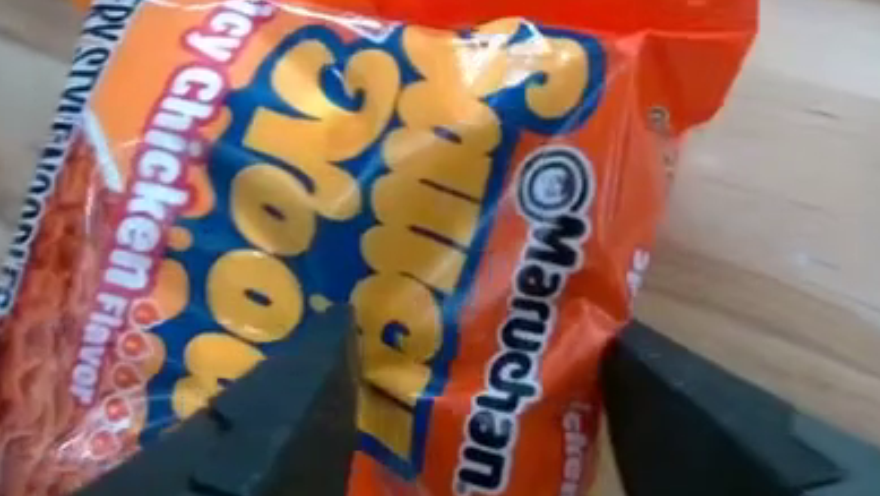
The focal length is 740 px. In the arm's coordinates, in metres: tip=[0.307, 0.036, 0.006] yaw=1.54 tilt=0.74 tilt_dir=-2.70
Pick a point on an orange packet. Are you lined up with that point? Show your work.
Orange packet: pixel (351, 157)
Going straight down, the gripper lands at: (481, 353)
Error right in the picture ≈ -0.012 m
Error up in the picture ≈ 0.026 m
Picture right, in the arm's axes = (cos(yaw), sin(yaw)) = (cos(1.54), sin(1.54)) = (0.031, 1.000)
Picture up, in the arm's axes = (-sin(yaw), cos(yaw)) = (-1.000, 0.031)
Move = error right × picture right + error up × picture up = -0.012 × (0.031, 1.000) + 0.026 × (-1.000, 0.031) = (-0.026, -0.011) m
Target = tip + move = (0.307, 0.036) + (-0.026, -0.011) = (0.281, 0.025) m
Distance to move = √((-0.026)² + (-0.011)²) = 0.028 m
Lined up (within 0.02 m)? 0.028 ≥ 0.02, so no
